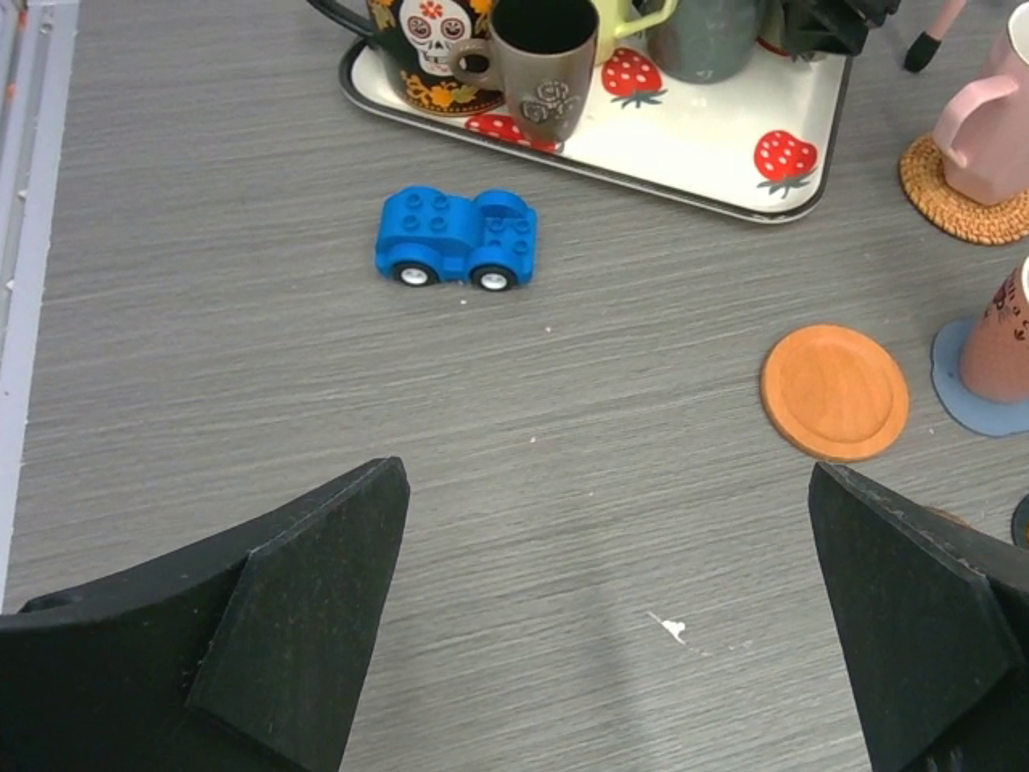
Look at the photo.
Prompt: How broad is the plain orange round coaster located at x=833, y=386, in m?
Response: 0.088

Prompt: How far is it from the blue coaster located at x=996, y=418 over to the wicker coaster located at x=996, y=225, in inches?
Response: 6.0

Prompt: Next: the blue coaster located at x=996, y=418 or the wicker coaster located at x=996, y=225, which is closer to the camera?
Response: blue coaster

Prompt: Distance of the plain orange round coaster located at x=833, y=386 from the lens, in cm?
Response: 41.9

